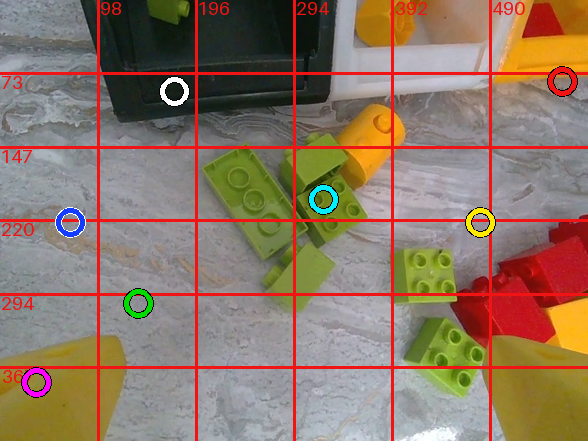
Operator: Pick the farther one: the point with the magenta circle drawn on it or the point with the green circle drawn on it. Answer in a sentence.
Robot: Of the point with the magenta circle drawn on it and the point with the green circle drawn on it, the more distant from the viewpoint is the point with the green circle drawn on it.
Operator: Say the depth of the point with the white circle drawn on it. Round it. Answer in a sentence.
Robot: The distance between the lens and the point with the white circle drawn on it is 19 cm.
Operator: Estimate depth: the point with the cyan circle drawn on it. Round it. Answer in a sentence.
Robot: The distance between the lens and the point with the cyan circle drawn on it is 21 cm.
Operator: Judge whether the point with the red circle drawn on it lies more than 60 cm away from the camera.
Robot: no
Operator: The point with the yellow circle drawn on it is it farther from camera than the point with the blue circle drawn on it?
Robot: yes
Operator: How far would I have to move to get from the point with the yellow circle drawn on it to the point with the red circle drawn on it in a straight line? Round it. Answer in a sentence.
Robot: The estimated distance from the point with the red circle drawn on it to the point with the yellow circle drawn on it is 17 cm.
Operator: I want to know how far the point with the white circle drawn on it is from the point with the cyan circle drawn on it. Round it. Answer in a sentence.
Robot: The point with the cyan circle drawn on it lies at a distance from the point with the white circle drawn on it of about 10 cm.
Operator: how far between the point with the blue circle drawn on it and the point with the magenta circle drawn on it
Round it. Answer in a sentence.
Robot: The segment joining the point with the blue circle drawn on it and the point with the magenta circle drawn on it has a length of 15 cm.
